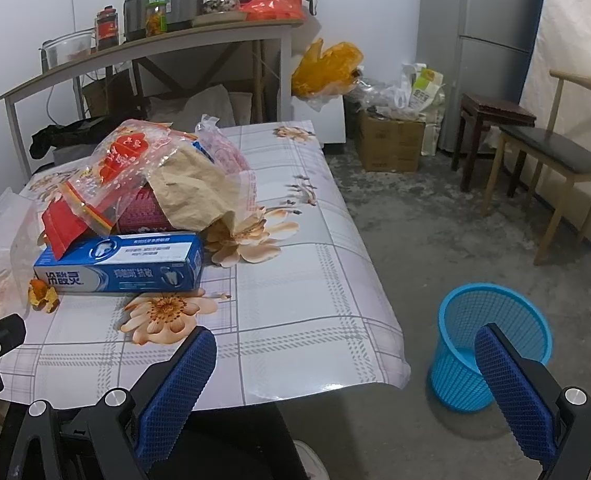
### How far from the camera would you say the blue basket is in inches? Digits only.
20.4

